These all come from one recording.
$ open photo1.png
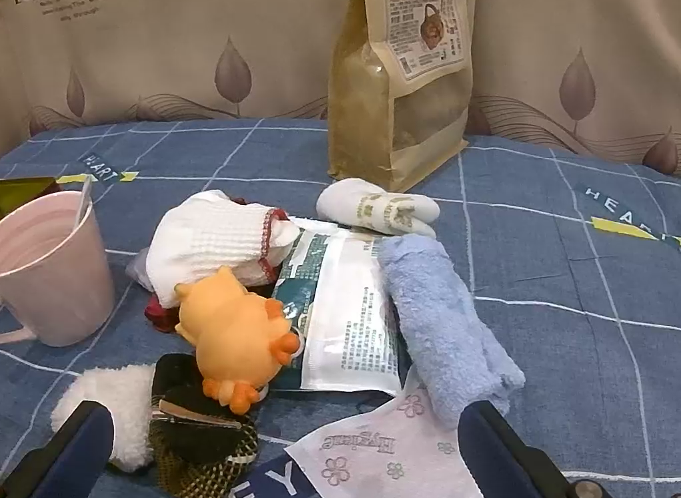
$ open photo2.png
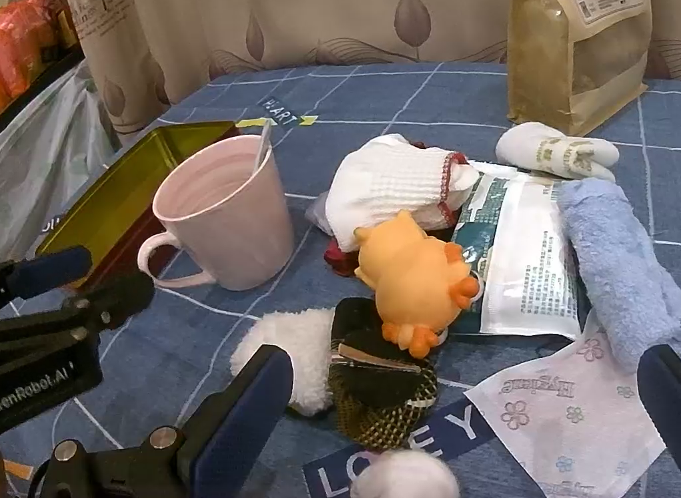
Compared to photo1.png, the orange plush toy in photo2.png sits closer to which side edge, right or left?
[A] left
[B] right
[B] right
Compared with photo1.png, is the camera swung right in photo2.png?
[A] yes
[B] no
[B] no
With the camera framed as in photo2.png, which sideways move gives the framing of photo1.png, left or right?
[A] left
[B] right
[B] right
